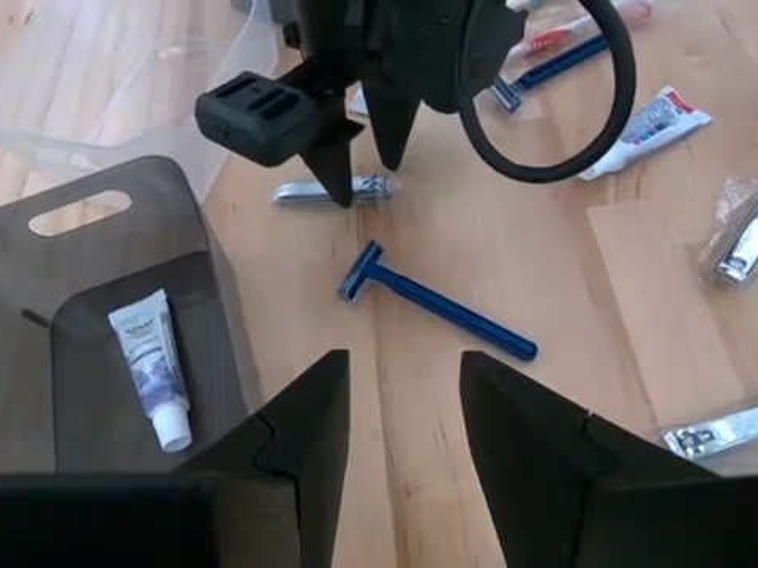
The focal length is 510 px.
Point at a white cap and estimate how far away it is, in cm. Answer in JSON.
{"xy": [169, 418], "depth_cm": 26.0}
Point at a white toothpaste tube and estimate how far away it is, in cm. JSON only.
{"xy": [141, 322], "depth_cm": 30.0}
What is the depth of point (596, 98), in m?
0.354
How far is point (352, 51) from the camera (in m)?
0.240
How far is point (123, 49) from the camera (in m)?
0.447
